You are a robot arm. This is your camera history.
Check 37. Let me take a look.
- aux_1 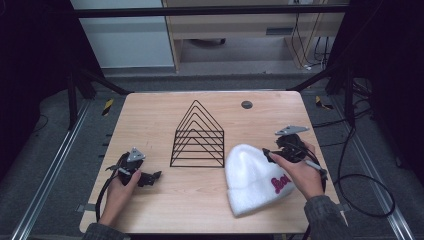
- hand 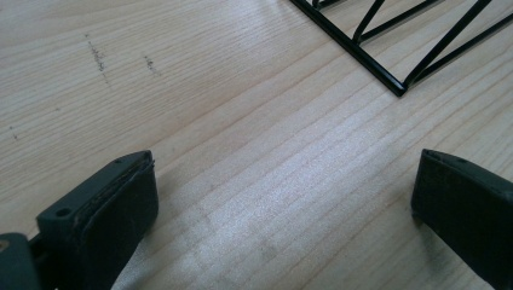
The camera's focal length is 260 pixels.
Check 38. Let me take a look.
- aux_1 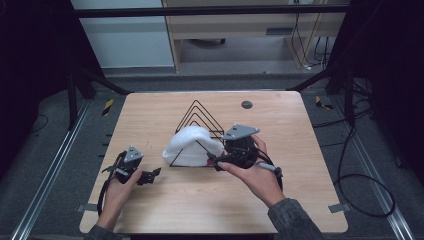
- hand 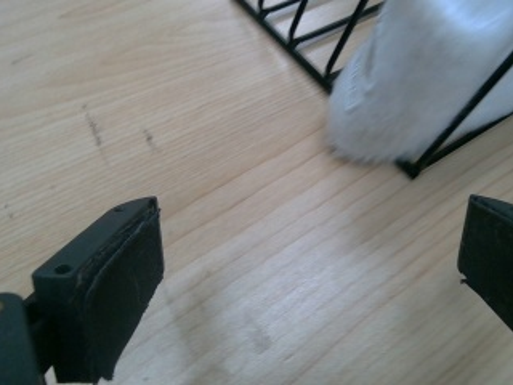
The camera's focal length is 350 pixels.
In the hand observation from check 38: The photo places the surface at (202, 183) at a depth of 6 in.
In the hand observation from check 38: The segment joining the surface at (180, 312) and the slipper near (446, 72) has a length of 5 in.
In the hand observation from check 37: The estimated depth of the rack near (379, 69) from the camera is 5 in.
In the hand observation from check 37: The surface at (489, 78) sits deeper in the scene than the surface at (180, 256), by 1 in.
